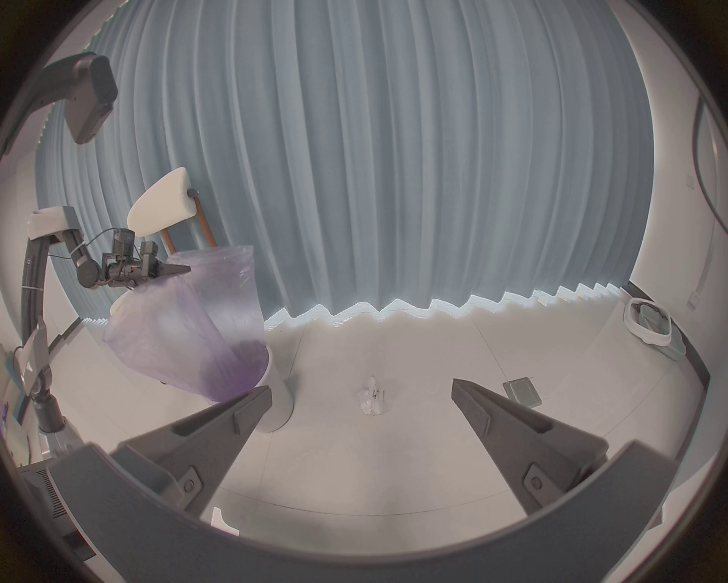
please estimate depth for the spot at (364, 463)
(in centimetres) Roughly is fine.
Estimated at 43 cm.
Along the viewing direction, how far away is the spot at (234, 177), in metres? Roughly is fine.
Maybe 0.62 m.
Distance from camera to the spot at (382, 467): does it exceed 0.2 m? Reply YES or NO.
YES
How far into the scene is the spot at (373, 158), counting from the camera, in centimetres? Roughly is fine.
The spot at (373, 158) sits about 59 cm away.
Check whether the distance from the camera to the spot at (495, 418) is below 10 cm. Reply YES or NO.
YES
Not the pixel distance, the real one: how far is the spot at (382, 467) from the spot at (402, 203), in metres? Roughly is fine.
~0.85 m
